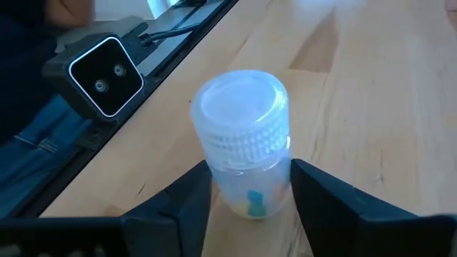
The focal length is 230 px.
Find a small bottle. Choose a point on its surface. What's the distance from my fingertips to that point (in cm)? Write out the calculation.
Where the fingertips would meet: pixel (255, 168), depth ~ 10.9 cm
Small bottle: pixel (240, 103), depth ~ 7.6 cm
Forward = object depth - fingertip depth = 7.6 - 10.9 = -3.3 cm
Right of the fingertips ~ -0.8 cm
Down from the fingertips ~ -2.7 cm
Straight-line distance = sqrt(forward**2 + right**2 + down**2) = sqrt((-3.3)**2 + (-0.8)**2 + (-2.7)**2) = 4.3 cm
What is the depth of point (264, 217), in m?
0.107
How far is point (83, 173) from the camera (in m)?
0.148
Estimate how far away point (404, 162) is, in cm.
11.4
